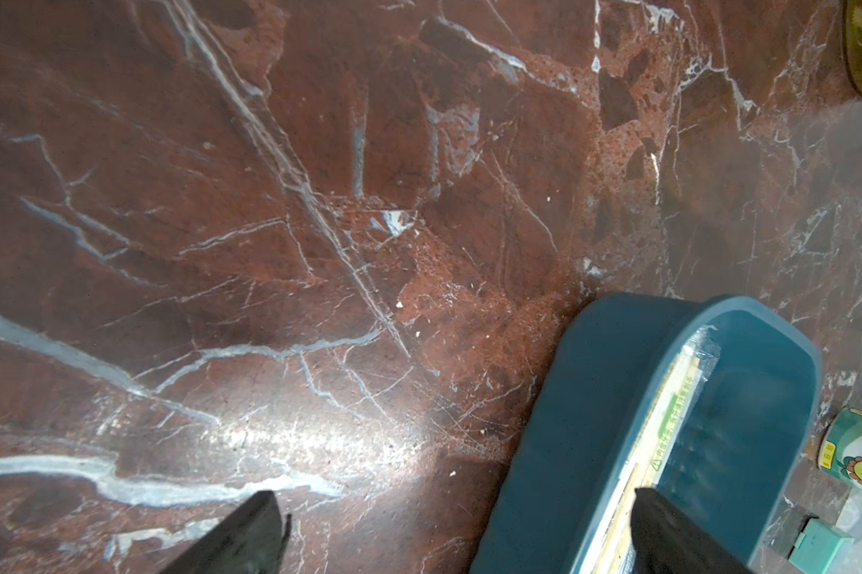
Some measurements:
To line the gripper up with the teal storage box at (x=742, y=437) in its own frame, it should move 0.19 m to the right and 0.09 m down.
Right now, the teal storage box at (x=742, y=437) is 0.23 m from the gripper tips.
